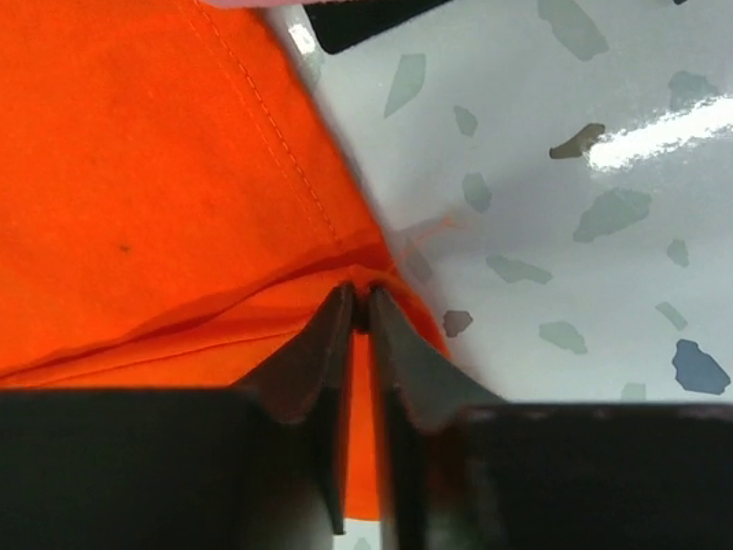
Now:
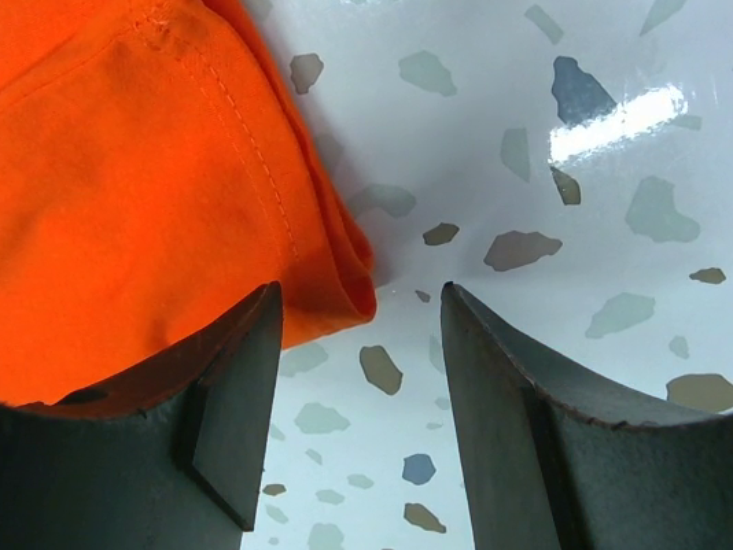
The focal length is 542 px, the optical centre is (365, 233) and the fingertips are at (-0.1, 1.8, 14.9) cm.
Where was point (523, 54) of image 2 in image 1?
[649, 333]
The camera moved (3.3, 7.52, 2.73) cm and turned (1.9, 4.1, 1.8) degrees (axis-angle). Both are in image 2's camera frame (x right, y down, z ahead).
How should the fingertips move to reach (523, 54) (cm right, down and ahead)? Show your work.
Same point in image 1: (649, 333)
Lens distortion: small
Without the rotation = (649, 333) rotated by (-1.9, -4.1, -1.8) degrees = (606, 340)
Parallax in y = 340 − 54 = 286 px
Pixels from centre = 340 − 233 = 107 px
Depth = (focal length × move down − pixels from centre × move ahead) / parallax = (542 × 7.52 − 107 × 2.73) / 286 = (4075.84 − 292.11) / 286 = 3783.73 / 286 = 13.2 cm
Right of the camera = (x − centre x) × depth / focal length = (523 − 365) × 13.2 / 542 = 3.8 cm
Down from the camera = (y − centre y) × depth / focal length = (54 − 233) × 13.2 / 542 = -4.4 cm
From the fingertips = (right, down, depth) − fingertips = (3.8, -4.4, 13.2) − (-0.1, 1.8, 14.9) = (3.9, -6.2, -1.7) cm
Between the fingers? no
